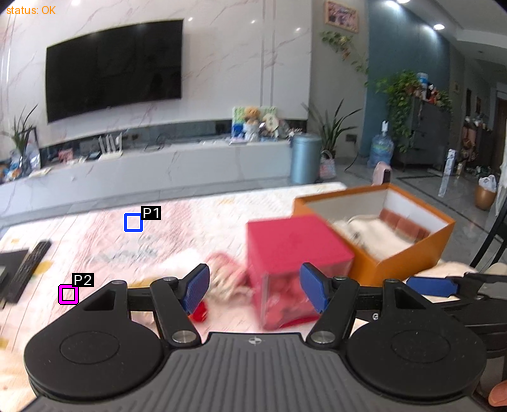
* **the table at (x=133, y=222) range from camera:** 536mm
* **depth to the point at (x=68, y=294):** 309mm
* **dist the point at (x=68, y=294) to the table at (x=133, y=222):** 260mm
